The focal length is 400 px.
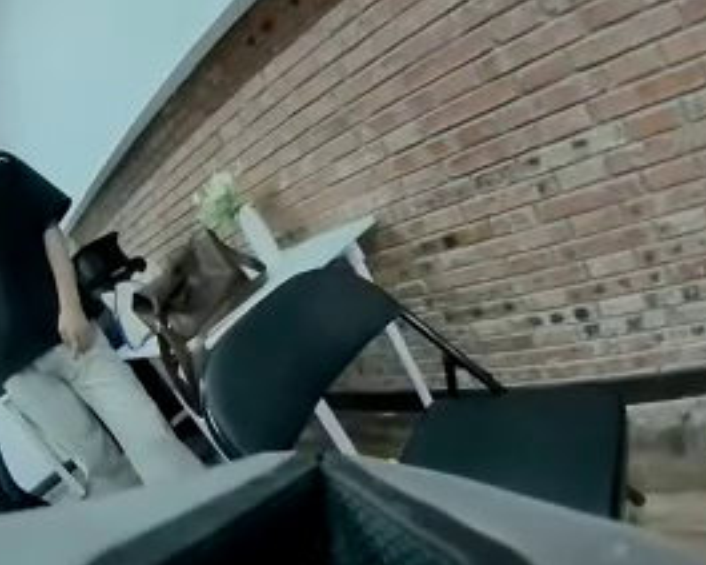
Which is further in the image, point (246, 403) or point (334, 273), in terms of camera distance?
point (334, 273)

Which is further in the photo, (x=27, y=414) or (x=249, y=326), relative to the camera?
(x=27, y=414)

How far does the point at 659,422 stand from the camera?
89.3 cm

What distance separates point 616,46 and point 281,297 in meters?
0.804

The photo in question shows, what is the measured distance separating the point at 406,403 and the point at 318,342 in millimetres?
900

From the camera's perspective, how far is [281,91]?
1.070 meters

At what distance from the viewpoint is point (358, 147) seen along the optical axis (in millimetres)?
1050

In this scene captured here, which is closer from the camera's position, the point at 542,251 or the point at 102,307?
the point at 542,251

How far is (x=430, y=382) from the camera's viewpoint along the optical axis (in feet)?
4.488

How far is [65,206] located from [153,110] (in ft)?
1.550

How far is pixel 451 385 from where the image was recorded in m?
0.831

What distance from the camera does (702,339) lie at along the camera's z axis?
2.715ft

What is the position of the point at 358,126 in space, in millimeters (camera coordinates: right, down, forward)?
(17, -411, 1015)

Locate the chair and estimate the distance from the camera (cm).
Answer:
(518,443), 62.2 cm

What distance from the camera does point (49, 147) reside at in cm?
169.9

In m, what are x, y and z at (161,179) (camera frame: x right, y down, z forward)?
(-0.814, -0.429, 1.565)

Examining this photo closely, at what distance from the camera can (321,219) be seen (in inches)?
49.00

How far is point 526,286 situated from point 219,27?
1077 millimetres
